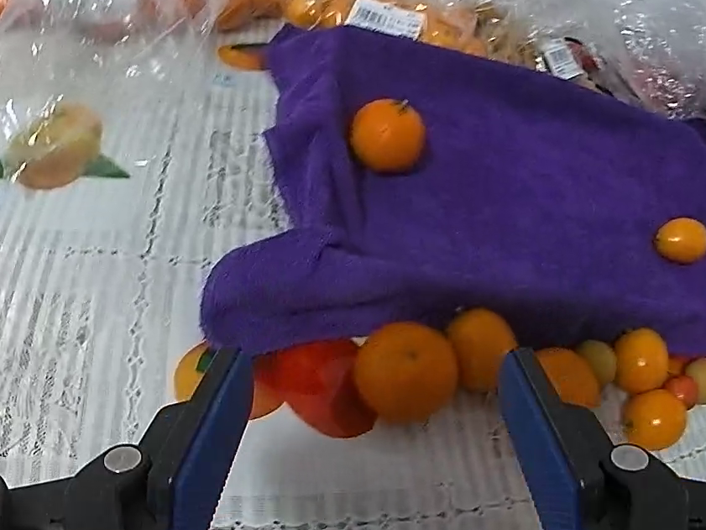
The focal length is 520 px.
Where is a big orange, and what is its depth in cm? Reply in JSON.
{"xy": [407, 371], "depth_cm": 19.1}
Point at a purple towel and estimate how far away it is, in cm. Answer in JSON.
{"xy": [537, 197], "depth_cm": 32.0}
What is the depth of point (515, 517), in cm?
18.5
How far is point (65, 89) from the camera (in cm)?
26.0
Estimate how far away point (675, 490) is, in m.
0.061
